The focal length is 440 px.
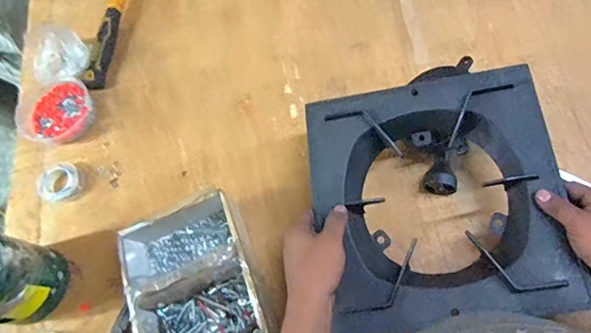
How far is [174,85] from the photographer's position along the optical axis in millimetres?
785

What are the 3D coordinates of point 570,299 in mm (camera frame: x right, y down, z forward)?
(294, 142, 450)

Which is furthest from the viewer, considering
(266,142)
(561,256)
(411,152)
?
(266,142)

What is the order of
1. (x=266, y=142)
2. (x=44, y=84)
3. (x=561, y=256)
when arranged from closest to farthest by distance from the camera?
(x=561, y=256) → (x=266, y=142) → (x=44, y=84)

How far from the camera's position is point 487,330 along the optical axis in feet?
1.134

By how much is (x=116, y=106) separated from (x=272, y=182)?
0.304 meters

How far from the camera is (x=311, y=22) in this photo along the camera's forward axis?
787 millimetres

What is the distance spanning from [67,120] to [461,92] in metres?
0.622

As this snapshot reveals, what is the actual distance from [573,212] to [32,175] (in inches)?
30.80

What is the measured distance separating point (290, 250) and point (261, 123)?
0.275 m

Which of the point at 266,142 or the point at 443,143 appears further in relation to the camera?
the point at 266,142

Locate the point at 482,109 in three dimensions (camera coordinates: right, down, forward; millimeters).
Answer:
(239, -73, 540)

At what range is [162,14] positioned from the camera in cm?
83.5

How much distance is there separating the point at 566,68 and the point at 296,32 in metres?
0.460

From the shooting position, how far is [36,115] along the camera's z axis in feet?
2.564

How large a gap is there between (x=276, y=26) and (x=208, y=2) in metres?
0.141

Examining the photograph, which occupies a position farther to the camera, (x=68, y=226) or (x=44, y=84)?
(x=44, y=84)

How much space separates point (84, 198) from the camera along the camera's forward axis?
28.61 inches

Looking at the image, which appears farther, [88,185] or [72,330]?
[88,185]

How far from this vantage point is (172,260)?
0.666 metres

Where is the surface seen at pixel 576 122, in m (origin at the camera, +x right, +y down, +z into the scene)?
(0.438, -0.068, 0.639)

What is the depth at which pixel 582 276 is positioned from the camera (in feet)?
1.482

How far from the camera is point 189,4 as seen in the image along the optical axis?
0.831 m
